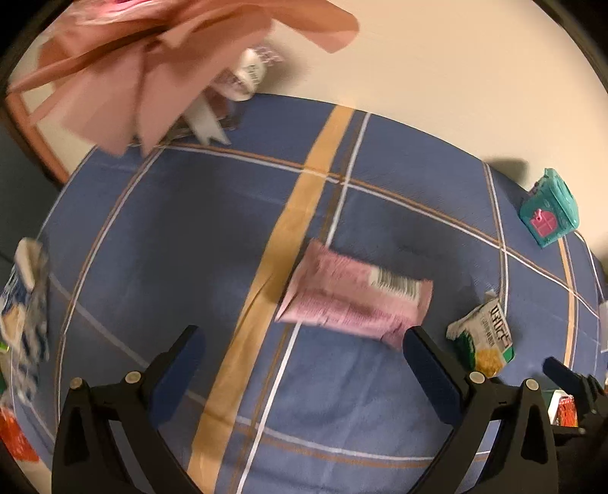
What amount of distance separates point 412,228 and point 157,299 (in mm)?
234

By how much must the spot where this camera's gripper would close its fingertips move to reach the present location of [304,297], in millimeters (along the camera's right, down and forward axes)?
(2, -12, 15)

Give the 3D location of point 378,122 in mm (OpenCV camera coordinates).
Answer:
(100, -184, 259)

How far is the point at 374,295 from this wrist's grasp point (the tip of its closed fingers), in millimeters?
49

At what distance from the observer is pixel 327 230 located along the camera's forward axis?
19.3cm

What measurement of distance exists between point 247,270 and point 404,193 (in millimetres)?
168

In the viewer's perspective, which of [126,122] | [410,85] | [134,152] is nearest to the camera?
[126,122]

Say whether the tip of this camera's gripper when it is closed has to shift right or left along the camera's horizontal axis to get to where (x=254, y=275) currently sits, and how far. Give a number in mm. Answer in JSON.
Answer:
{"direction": "left", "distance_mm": 37}

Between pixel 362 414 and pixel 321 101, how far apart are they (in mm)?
363

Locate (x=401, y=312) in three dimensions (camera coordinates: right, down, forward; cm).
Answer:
(6.3, 3.3, 13.9)

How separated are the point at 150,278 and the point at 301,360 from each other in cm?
14.5

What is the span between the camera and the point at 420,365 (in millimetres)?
84

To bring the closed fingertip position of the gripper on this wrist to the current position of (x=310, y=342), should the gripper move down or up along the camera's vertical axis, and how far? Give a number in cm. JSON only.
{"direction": "down", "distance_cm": 2.4}

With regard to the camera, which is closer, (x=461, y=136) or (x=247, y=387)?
(x=247, y=387)

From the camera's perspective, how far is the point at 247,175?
0.216 metres

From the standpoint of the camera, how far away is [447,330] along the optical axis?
163 millimetres

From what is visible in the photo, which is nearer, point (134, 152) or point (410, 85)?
point (410, 85)

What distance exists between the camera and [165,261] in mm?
181

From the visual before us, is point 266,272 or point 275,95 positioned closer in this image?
point 266,272

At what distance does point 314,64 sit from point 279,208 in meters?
0.219

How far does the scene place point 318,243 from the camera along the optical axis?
171 millimetres

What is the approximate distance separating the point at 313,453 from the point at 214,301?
141 mm

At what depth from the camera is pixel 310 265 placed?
0.160m

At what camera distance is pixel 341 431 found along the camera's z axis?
137mm

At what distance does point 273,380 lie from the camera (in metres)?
0.150

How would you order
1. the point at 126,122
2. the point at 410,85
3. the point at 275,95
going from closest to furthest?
the point at 126,122 < the point at 410,85 < the point at 275,95

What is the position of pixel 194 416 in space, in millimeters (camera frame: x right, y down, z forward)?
(-83, 118, 135)
